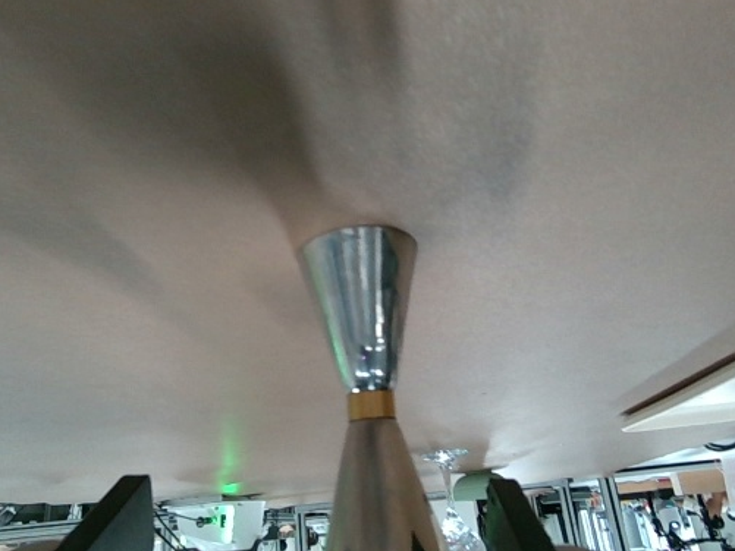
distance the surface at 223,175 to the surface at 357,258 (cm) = 5.1
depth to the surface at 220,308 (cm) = 22.2
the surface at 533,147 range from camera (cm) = 14.6
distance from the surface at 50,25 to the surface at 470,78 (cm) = 8.0
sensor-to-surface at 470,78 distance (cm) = 12.1
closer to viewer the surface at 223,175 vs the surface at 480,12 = surface at 480,12
